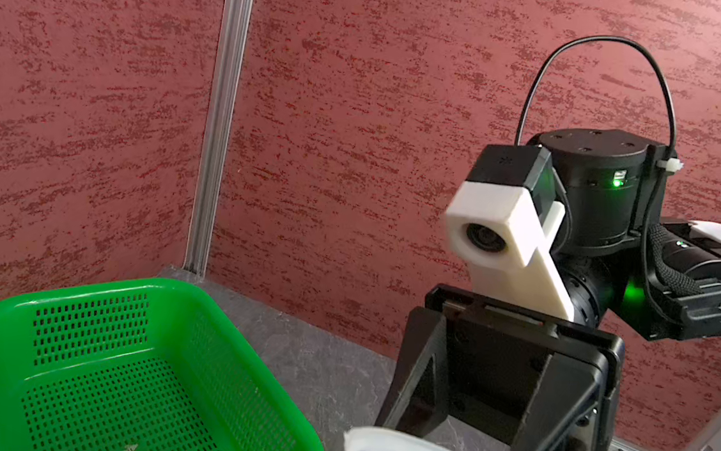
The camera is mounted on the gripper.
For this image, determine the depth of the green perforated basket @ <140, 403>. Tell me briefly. From the viewpoint of this photo, the green perforated basket @ <140, 403> is 0.527 metres away.
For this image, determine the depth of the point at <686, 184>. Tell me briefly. From the viewpoint of this photo, the point at <686, 184> is 0.666 metres away.
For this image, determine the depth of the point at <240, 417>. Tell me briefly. From the viewpoint of this photo, the point at <240, 417> is 0.514 metres away.
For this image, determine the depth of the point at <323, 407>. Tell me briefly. From the viewpoint of this photo, the point at <323, 407> is 0.628 metres away.
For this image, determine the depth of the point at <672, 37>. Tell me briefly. From the viewpoint of this photo, the point at <672, 37> is 0.627 metres away.
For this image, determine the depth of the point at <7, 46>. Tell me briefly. From the viewpoint of this photo, the point at <7, 46> is 0.405 metres away.
